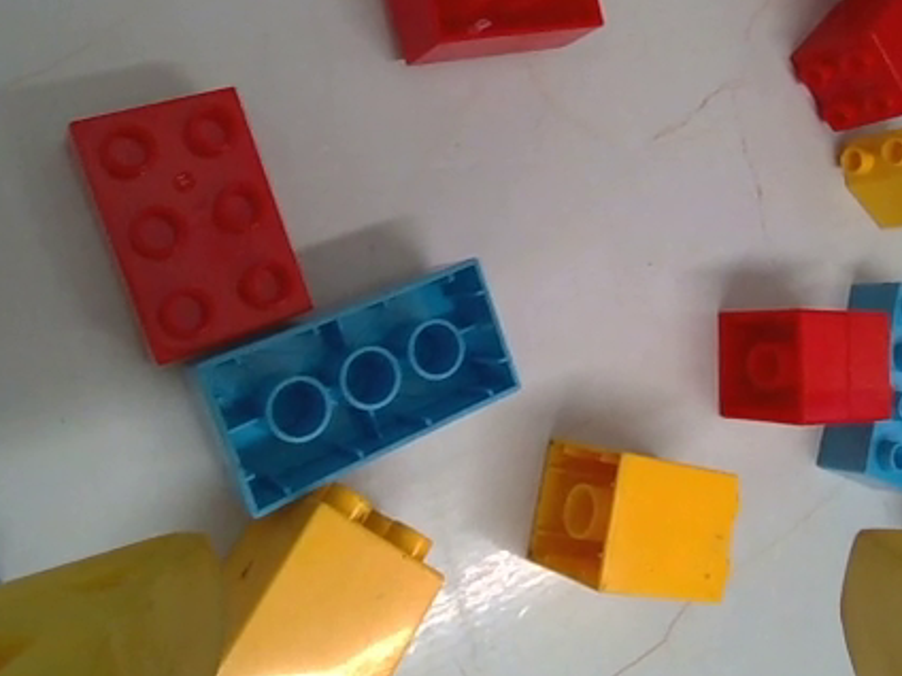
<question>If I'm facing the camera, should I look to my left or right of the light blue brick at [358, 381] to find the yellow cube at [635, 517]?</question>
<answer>left</answer>
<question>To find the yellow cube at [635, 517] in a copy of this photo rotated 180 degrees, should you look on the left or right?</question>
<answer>left</answer>
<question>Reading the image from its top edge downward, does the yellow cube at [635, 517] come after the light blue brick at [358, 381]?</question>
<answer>yes</answer>
